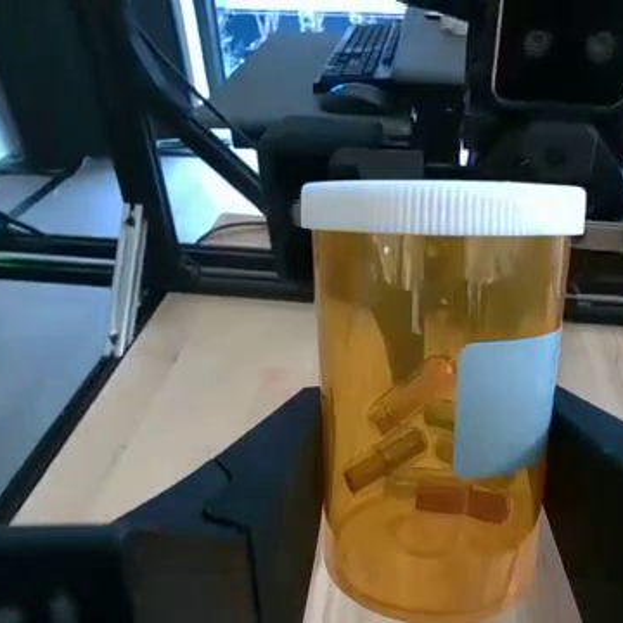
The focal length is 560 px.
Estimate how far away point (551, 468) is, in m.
0.091
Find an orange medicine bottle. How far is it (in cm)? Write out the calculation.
Pixel: (442, 390)
Edge pixels: (322, 401), (552, 401)
Size in pixels = 552 − 322 = 230 px
Actual size ≈ 3.6 cm
Distance = focal length × actual size ÷ size in pixels = 560 × 3.6 ÷ 230 = 8.8 cm
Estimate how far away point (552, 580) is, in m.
0.375
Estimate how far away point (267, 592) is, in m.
0.066
